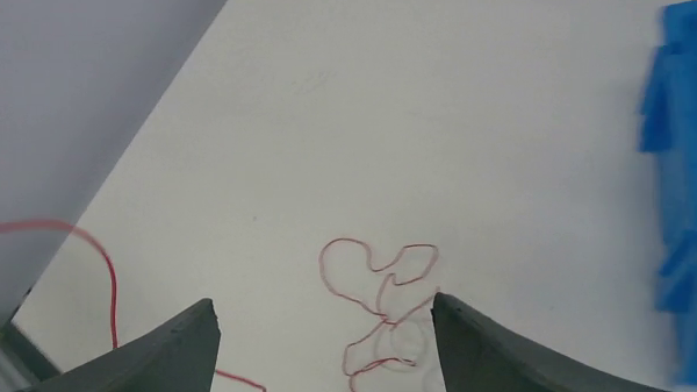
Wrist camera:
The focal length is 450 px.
What's the approach-axis offset to the blue divided bin located at x=670, y=108 from the fingertips? Answer in mm.
The axial distance from the jaws to the blue divided bin located at x=670, y=108 is 164 mm.
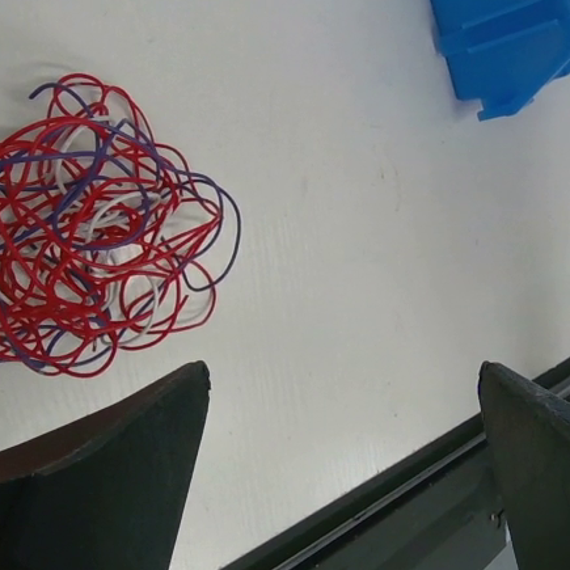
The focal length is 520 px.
What's the approach-axis offset to the blue divided bin located at x=506, y=42 from the fingertips? Answer in mm.
The axial distance from the jaws to the blue divided bin located at x=506, y=42 is 323 mm.
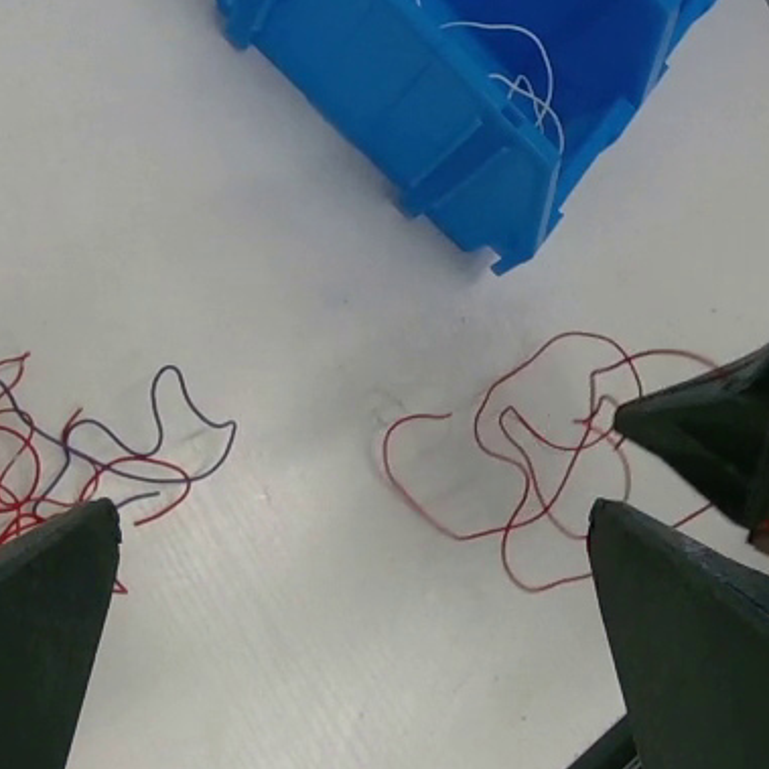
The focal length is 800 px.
What's the approach-axis offset to the blue divided bin located at x=366, y=19 from the fingertips? Answer in mm.
The axial distance from the jaws to the blue divided bin located at x=366, y=19 is 312 mm.
